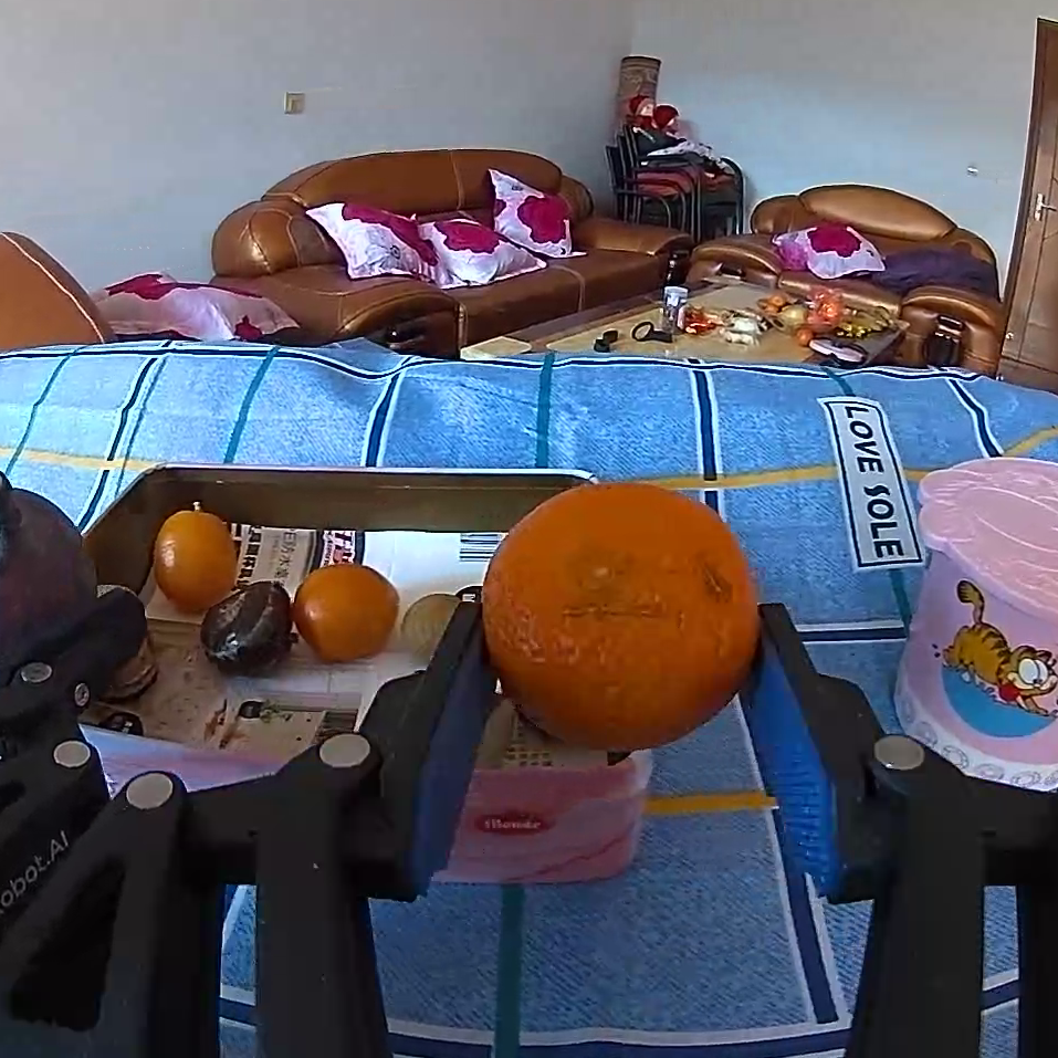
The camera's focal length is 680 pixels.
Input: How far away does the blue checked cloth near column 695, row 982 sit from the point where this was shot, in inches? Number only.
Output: 5.0
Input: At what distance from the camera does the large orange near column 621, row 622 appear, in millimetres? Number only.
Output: 96
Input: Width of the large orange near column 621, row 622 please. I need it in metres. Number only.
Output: 0.043
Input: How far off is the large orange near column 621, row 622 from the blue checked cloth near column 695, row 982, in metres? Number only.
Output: 0.113
